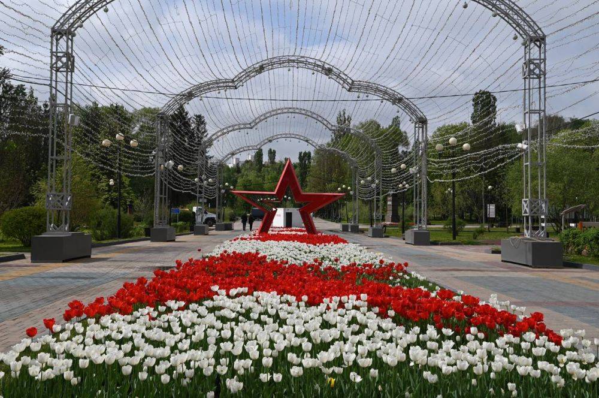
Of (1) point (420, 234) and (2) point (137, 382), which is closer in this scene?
(2) point (137, 382)

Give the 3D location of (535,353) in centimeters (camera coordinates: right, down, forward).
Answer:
(171, 112, 349)

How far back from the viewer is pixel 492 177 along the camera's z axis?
68688mm

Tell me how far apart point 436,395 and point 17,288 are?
396 inches

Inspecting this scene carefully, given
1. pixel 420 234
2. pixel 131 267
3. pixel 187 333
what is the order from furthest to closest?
pixel 420 234
pixel 131 267
pixel 187 333

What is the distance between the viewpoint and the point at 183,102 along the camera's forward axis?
29969 mm

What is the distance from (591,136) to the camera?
52.6 metres

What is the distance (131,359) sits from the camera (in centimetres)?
312

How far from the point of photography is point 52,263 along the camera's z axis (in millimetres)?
15828

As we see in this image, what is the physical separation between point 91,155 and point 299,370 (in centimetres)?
5640

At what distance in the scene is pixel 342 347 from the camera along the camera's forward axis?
357 centimetres

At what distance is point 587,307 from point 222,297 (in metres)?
6.82

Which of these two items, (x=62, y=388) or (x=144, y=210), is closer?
(x=62, y=388)

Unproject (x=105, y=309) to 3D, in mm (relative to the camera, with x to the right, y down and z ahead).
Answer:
(-1889, 1074, 4676)

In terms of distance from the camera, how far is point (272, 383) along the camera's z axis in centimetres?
328

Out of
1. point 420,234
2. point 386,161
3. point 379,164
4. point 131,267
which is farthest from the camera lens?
point 386,161

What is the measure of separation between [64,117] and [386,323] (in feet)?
55.8

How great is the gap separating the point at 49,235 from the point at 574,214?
57866 mm

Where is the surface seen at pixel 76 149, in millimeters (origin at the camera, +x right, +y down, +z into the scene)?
(-24232, -5367, 52250)

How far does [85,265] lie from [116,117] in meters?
42.6

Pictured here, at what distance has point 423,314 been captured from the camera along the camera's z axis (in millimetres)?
4488

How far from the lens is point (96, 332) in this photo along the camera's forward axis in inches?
151

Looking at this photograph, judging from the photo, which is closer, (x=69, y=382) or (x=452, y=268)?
(x=69, y=382)
